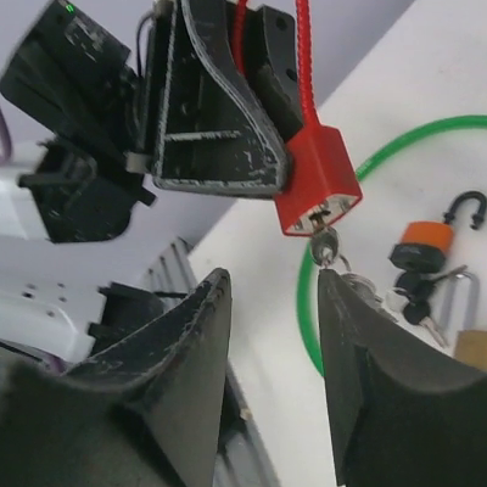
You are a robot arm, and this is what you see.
Measuring x from the photo's centre, increasing to the right, is the rigid red lock's horizontal error positive or negative?
Positive
From the camera's view, is the claim 'the rigid red lock is not left of the brass padlock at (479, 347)' mistaken?
Yes
In a depth map coloured red for near and blue for far, would the brass padlock be bluer than the rigid red lock?
Yes
When painting this scene from back to front, would the brass padlock be painted before the rigid red lock?
Yes
A hand reaching in from which edge of the photo is more likely to knock the brass padlock, right or left?
Right
